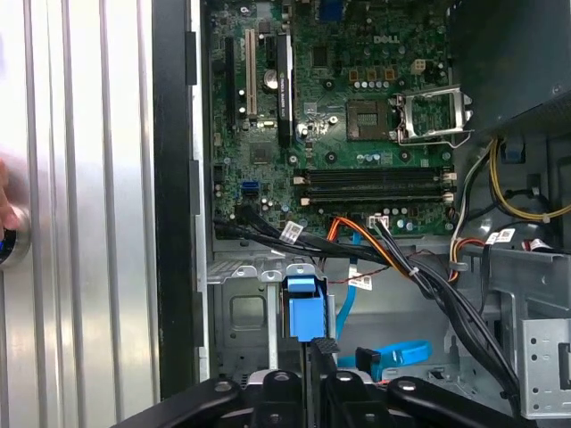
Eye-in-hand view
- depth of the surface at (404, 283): 38 cm.
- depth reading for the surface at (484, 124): 32 cm.
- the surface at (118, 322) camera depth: 37 cm.
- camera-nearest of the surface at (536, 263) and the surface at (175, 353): The surface at (175, 353).
